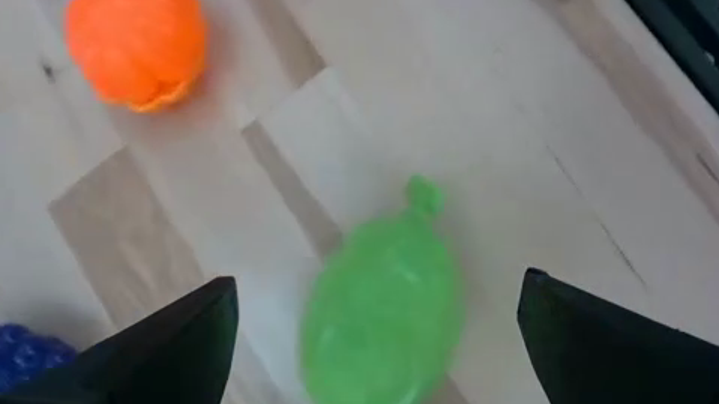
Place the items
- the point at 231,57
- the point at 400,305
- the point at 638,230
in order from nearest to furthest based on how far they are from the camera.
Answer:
the point at 400,305 < the point at 638,230 < the point at 231,57

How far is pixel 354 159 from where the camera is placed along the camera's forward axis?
18.7 centimetres

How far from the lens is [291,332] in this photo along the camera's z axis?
187mm

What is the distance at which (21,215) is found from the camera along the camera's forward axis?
0.670 ft

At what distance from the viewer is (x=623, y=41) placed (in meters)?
0.177

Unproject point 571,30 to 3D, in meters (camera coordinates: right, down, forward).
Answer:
(0.075, -0.061, 0.179)

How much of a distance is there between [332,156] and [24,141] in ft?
0.457

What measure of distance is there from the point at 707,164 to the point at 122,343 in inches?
7.36

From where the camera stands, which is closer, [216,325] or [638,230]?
[216,325]

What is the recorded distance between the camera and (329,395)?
145 millimetres

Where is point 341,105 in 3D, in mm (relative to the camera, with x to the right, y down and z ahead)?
(-7, -37, 188)

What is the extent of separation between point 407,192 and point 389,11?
7.0 cm

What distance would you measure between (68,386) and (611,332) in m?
0.077

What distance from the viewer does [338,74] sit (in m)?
0.189

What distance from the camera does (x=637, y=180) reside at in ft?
0.571

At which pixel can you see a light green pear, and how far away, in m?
(380, 317), 0.140 m

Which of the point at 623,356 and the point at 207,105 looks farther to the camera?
the point at 207,105

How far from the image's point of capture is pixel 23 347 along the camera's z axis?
171 millimetres
